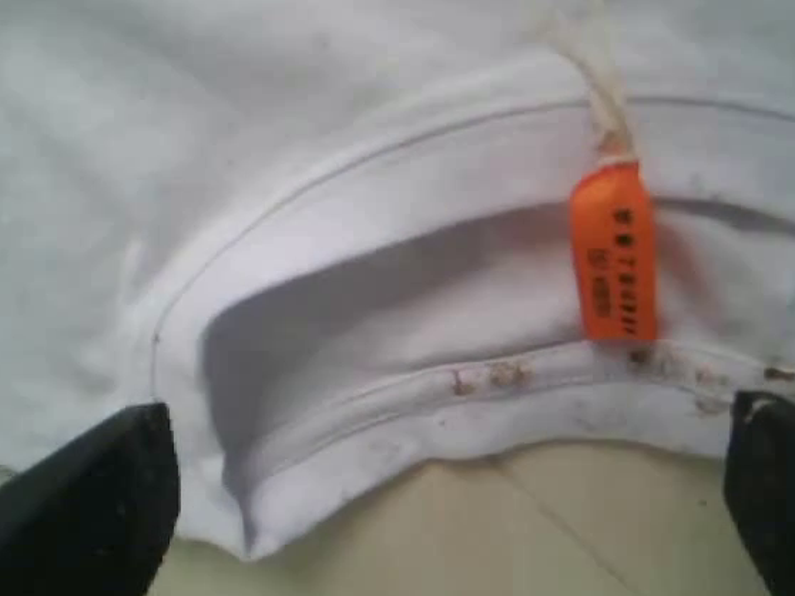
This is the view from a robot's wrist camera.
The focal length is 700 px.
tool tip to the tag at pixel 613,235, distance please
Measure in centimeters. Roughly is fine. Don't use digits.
five centimetres
